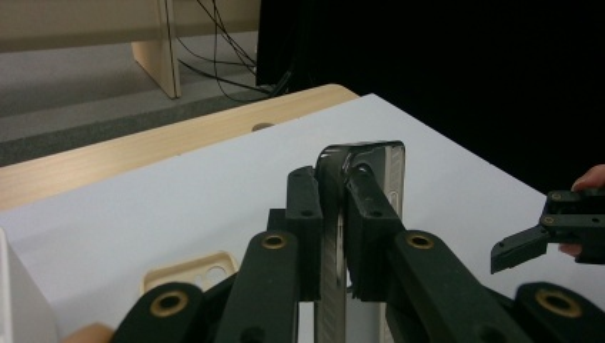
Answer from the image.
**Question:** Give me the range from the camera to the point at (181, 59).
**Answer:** Approx. 82.3 inches.

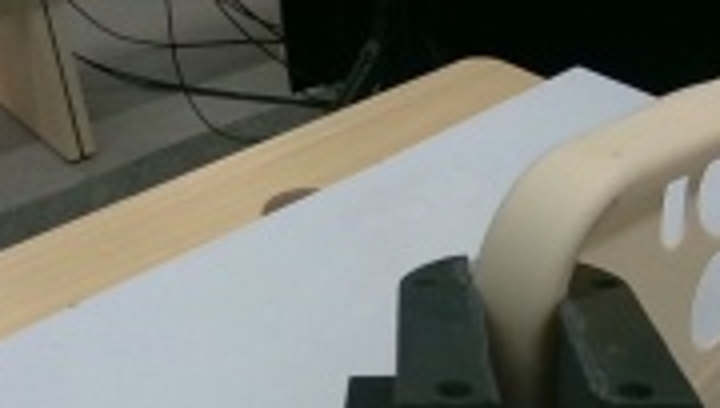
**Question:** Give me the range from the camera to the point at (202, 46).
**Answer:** Approx. 90.3 inches.

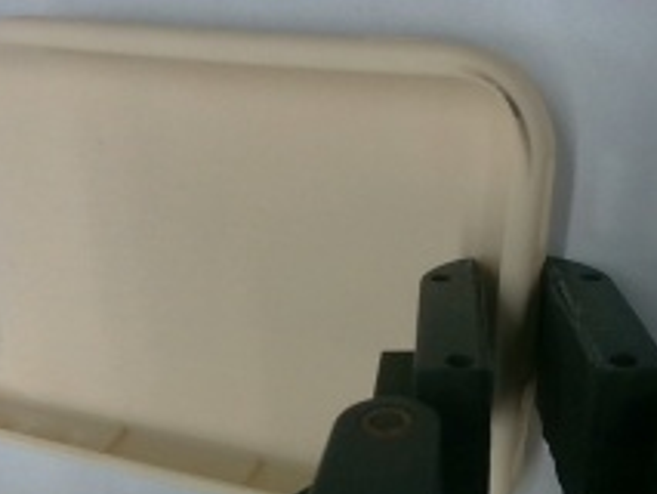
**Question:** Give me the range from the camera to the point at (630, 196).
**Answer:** Approx. 3.8 inches.

